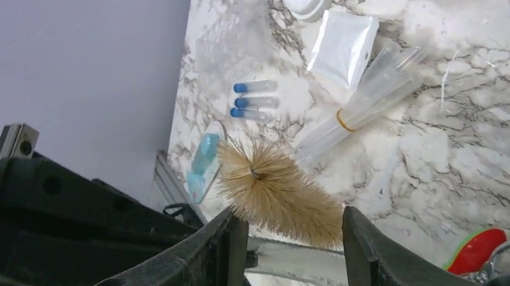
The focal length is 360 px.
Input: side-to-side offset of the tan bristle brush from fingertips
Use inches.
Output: left by 0.2
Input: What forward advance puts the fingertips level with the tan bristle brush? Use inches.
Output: 0.3
